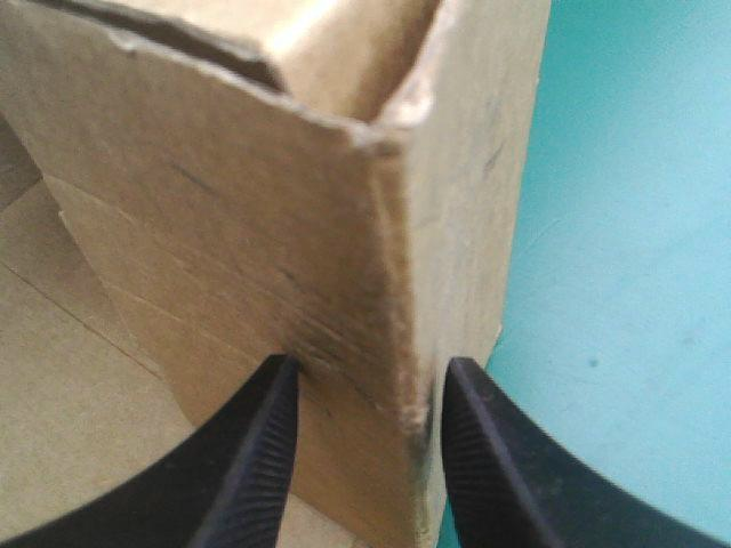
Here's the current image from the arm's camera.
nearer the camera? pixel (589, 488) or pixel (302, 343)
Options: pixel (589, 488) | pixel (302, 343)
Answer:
pixel (589, 488)
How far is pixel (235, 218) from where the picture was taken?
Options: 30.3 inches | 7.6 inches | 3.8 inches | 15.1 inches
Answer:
3.8 inches
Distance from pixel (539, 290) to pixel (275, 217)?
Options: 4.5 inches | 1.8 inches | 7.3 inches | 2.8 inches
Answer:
7.3 inches
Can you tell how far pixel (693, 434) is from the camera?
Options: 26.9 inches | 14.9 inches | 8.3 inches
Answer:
8.3 inches
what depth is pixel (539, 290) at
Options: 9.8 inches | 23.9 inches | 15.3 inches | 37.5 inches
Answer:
9.8 inches
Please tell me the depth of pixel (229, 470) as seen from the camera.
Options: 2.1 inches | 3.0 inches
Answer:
3.0 inches
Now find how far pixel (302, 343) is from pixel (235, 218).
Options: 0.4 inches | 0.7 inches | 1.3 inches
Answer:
1.3 inches
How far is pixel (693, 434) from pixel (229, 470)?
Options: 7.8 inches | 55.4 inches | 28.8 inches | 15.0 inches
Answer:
7.8 inches
